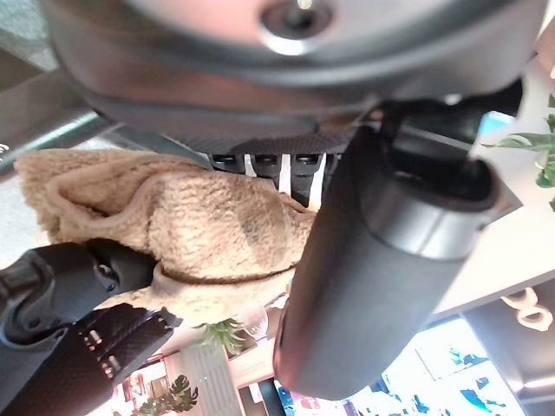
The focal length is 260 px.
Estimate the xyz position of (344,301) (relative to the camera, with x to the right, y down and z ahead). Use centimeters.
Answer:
(1.3, 2.0, 6.2)

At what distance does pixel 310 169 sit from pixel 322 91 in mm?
78

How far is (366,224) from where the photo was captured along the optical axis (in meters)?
0.053

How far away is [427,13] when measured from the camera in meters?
0.039

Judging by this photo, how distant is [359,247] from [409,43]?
0.037 metres

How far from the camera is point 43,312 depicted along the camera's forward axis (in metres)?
0.081

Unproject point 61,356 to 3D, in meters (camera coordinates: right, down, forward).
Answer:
(-0.117, 0.071, 0.132)

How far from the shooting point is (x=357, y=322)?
6.4 centimetres

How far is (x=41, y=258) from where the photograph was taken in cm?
8.5

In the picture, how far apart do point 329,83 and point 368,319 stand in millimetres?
52

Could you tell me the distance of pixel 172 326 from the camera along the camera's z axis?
167 millimetres

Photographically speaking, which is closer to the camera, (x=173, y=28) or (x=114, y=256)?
(x=173, y=28)

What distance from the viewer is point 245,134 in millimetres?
62

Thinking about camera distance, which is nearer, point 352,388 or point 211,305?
point 352,388

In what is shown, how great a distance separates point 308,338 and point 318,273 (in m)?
0.021

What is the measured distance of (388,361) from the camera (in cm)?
7.2

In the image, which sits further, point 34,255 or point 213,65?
point 34,255
